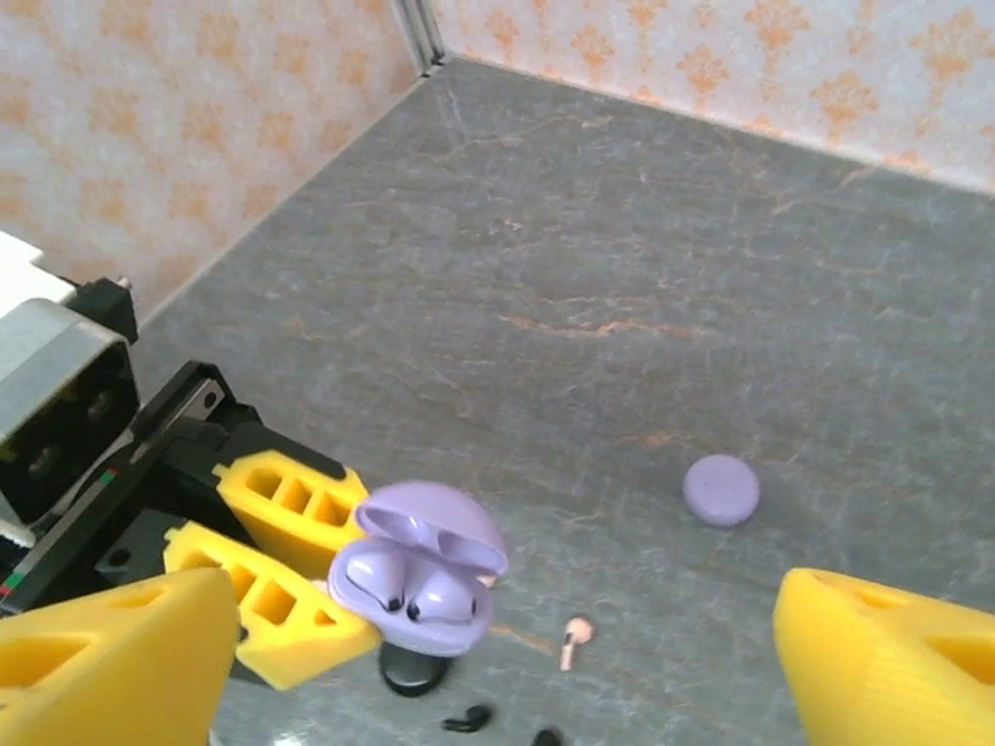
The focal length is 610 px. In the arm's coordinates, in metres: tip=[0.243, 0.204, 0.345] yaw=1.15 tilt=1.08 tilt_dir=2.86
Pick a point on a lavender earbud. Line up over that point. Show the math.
Lavender earbud: pixel (375, 574)
Where the gripper would land: (644, 739)
Gap right in the picture ≈ -0.054 m
Gap up in the picture ≈ 0.024 m
Picture right, in the arm's axes = (cos(yaw), sin(yaw)) = (cos(1.15), sin(1.15)) = (0.408, 0.913)
Picture up, in the arm's axes = (-sin(yaw), cos(yaw)) = (-0.913, 0.408)
Move = gap right × picture right + gap up × picture up = -0.054 × (0.408, 0.913) + 0.024 × (-0.913, 0.408) = (-0.044, -0.040) m
Target = tip + move = (0.243, 0.204) + (-0.044, -0.040) = (0.199, 0.164) m
Distance to move = √((-0.044)² + (-0.040)²) = 0.059 m
Lined up already (within 0.02 m)? 0.059 ≥ 0.02, so no
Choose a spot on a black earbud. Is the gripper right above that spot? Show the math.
Black earbud: pixel (478, 715)
Where the gripper would land: (644, 739)
Gap right in the picture ≈ -0.101 m
Gap up in the picture ≈ 0.013 m
Picture right, in the arm's axes = (cos(yaw), sin(yaw)) = (cos(1.15), sin(1.15)) = (0.408, 0.913)
Picture up, in the arm's axes = (-sin(yaw), cos(yaw)) = (-0.913, 0.408)
Move = gap right × picture right + gap up × picture up = -0.101 × (0.408, 0.913) + 0.013 × (-0.913, 0.408) = (-0.053, -0.087) m
Target = tip + move = (0.243, 0.204) + (-0.053, -0.087) = (0.190, 0.117) m
Distance to move = √((-0.053)² + (-0.087)²) = 0.102 m
Lined up (within 0.02 m)? 0.102 ≥ 0.02, so no
